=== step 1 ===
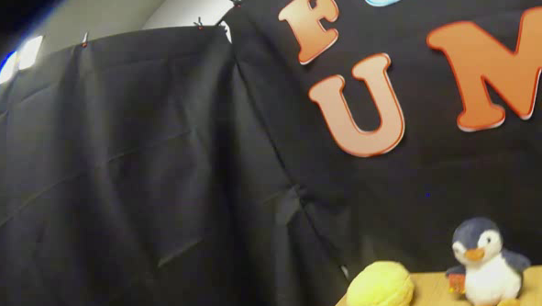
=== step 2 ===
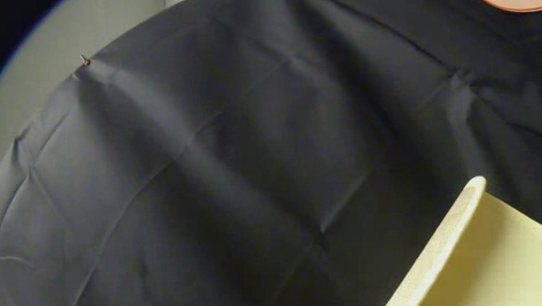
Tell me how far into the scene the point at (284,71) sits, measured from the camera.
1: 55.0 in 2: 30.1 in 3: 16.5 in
2
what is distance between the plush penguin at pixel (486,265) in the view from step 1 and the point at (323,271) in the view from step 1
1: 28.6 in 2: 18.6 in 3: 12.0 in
1
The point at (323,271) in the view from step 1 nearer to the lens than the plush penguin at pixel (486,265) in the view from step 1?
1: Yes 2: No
2
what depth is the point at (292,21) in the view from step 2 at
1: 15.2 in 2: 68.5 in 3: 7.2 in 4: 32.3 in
4
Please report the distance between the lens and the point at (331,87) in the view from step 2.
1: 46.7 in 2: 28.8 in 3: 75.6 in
2
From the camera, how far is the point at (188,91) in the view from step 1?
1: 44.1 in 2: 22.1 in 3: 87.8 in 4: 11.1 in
1
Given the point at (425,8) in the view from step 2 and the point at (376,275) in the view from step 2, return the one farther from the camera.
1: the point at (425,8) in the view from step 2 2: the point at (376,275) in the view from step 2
1
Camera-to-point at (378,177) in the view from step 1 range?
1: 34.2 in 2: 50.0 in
1
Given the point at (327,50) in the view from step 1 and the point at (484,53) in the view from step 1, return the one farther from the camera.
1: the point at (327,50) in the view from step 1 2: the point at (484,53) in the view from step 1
1
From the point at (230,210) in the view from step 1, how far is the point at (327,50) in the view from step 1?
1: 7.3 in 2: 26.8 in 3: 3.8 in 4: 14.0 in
2
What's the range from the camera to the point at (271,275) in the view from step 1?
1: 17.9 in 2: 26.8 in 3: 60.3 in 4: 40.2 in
4
